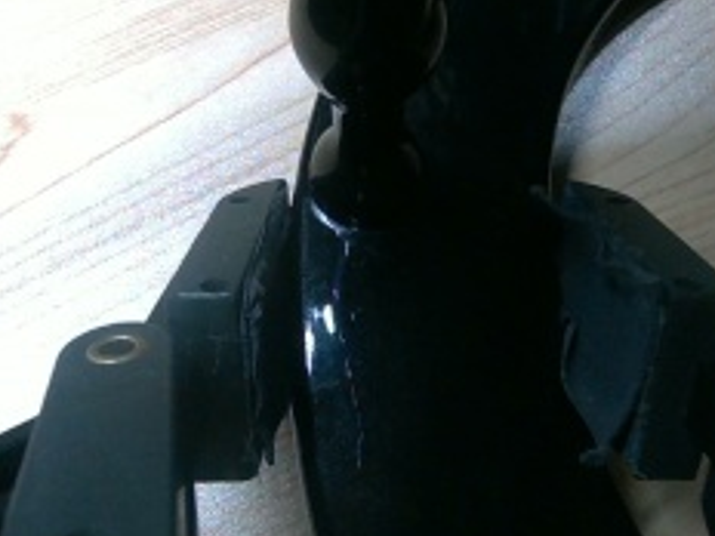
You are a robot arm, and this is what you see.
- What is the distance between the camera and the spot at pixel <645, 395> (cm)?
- Approximately 7.4 centimetres.
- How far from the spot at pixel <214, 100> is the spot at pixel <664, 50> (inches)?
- Roughly 3.6 inches in a straight line.
